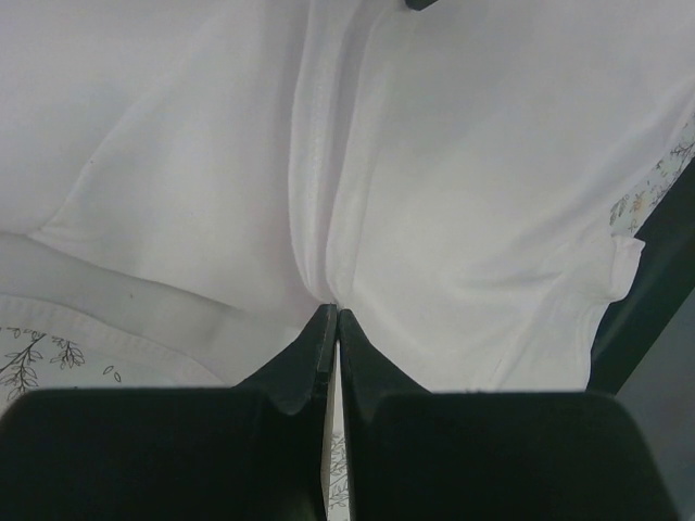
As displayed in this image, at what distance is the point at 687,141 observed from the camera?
32.3 centimetres

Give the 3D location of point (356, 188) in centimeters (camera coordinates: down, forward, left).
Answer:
(-3.5, 19.6, -0.8)

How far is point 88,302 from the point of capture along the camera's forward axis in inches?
6.75

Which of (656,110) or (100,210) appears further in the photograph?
(656,110)

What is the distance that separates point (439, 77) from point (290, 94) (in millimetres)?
82

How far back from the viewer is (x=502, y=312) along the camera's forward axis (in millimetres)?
282

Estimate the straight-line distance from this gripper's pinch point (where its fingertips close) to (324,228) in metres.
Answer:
0.05

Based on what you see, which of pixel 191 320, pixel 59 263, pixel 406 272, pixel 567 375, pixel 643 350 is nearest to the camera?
pixel 59 263

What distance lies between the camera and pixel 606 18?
0.824 feet

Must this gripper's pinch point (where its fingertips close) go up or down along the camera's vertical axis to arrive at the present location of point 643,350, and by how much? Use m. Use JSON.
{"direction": "down", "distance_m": 0.060}

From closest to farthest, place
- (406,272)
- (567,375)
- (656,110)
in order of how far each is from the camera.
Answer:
(406,272)
(656,110)
(567,375)

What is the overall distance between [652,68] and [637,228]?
115 mm

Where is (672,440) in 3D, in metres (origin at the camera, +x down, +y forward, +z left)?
(0.198, 0.474, -0.376)

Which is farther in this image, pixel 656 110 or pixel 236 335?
pixel 656 110

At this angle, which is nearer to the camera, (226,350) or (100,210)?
(100,210)

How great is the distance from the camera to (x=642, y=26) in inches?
10.48

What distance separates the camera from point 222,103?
0.17 metres

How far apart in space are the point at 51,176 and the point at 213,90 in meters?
0.07

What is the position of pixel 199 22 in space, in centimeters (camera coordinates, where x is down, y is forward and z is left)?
(-9.2, 16.0, 5.3)

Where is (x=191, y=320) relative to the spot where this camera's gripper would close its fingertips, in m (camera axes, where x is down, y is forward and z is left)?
(0.007, 0.043, 0.065)

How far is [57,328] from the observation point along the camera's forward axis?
16.9cm

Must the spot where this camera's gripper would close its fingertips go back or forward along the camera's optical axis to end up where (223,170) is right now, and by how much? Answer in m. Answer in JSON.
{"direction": "forward", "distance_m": 0.029}

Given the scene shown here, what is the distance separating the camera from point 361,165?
0.643ft

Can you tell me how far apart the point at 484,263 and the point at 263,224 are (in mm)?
143

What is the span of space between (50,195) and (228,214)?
0.215 ft

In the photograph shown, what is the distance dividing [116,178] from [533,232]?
9.46 inches

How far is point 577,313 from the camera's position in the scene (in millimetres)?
320
